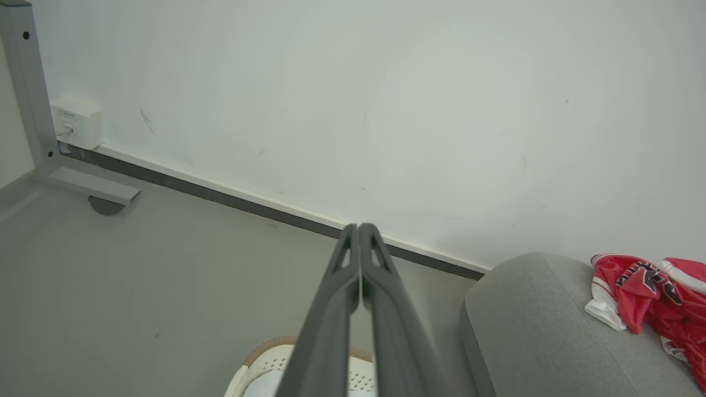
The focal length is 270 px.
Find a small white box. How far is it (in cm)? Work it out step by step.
Position in the image: (76, 122)
Edge pixels: (75, 97), (79, 147)
Size in the image = √((79 − 75)² + (147 − 97)²) = 50 px
Real size ≈ 11.0 cm
Depth = focal length × real size / size in the image = 270 × 11.0 / 50 = 59.4 cm
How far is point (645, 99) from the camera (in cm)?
59.1
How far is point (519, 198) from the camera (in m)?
0.762
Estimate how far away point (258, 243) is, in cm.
71.2
